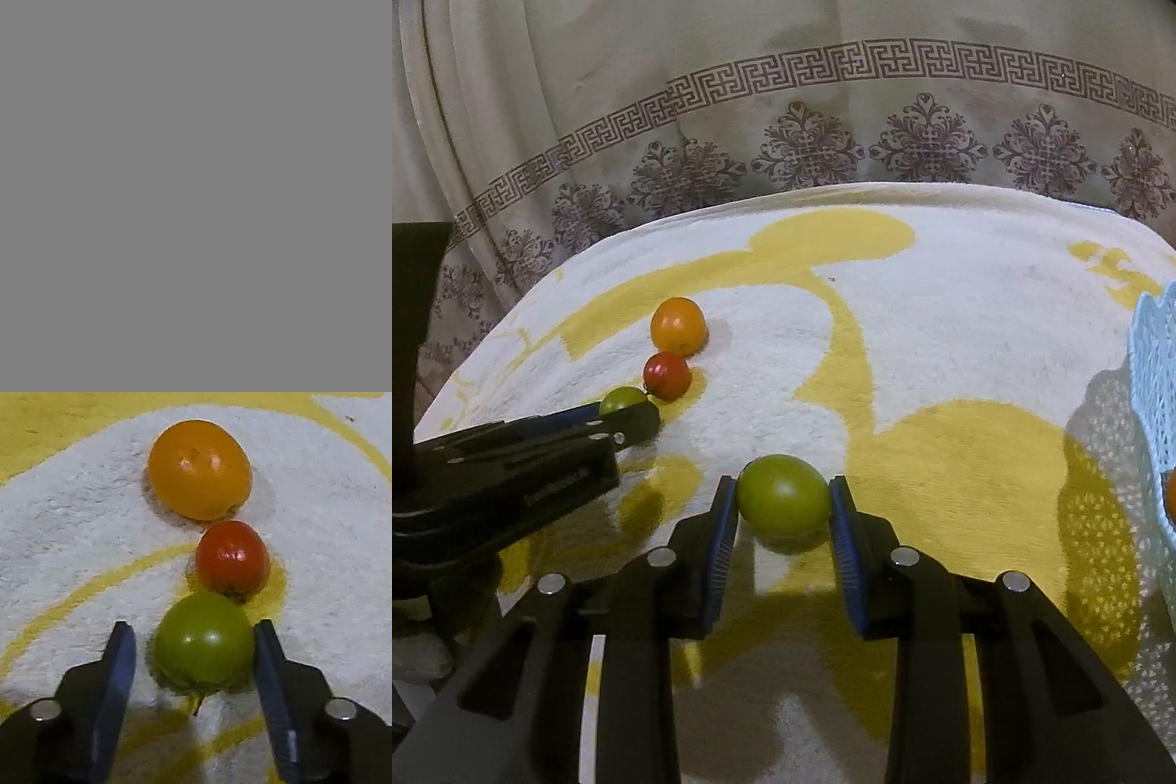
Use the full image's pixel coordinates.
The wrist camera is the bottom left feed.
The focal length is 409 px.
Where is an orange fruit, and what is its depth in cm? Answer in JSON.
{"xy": [199, 469], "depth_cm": 14.7}
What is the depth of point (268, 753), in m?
0.109
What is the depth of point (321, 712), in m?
0.078
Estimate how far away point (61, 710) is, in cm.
7.8
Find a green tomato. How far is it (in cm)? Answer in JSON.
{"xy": [204, 644], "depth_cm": 10.8}
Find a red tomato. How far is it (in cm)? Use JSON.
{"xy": [232, 563], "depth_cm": 12.9}
